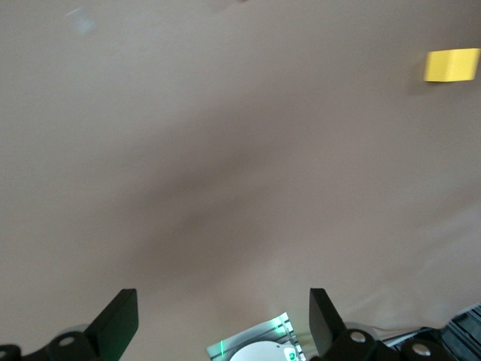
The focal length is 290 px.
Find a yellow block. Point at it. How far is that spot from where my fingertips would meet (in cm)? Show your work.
Where the fingertips would meet: pixel (224, 294), depth ~ 16.4 cm
Yellow block: pixel (456, 64), depth ~ 47.4 cm
Ahead = object depth - fingertip depth = 47.4 - 16.4 = 31.0 cm
Right of the fingertips ~ 36.1 cm
Down from the fingertips ~ -25.8 cm
Total distance = sqrt(ahead**2 + right**2 + down**2) = sqrt(31.0**2 + 36.1**2 + (-25.8)**2) = 54.1 cm
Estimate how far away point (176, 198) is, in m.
0.499
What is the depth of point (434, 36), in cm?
49.4
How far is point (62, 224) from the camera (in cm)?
47.4
